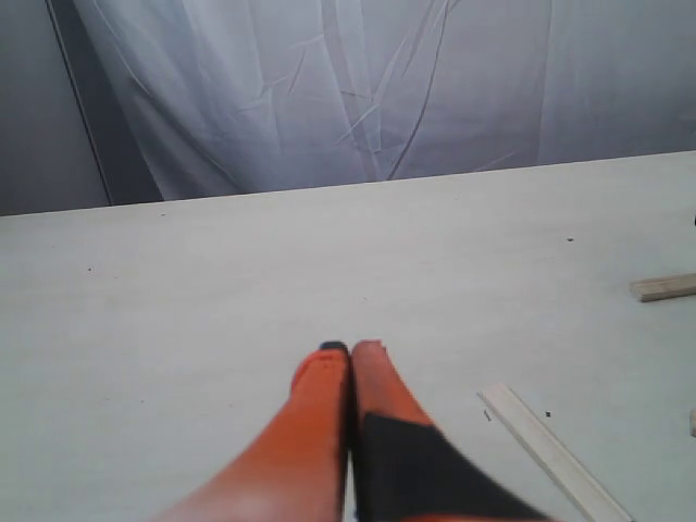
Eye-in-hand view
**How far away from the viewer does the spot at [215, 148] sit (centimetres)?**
Around 88.9 centimetres.

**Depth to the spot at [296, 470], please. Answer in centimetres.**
Around 7.0 centimetres.

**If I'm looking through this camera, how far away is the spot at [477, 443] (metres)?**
Around 0.337 metres.

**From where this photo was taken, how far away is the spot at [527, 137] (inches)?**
Around 33.2 inches.

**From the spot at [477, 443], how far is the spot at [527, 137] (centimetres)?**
Around 61.6 centimetres.

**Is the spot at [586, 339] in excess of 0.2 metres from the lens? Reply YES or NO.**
YES.

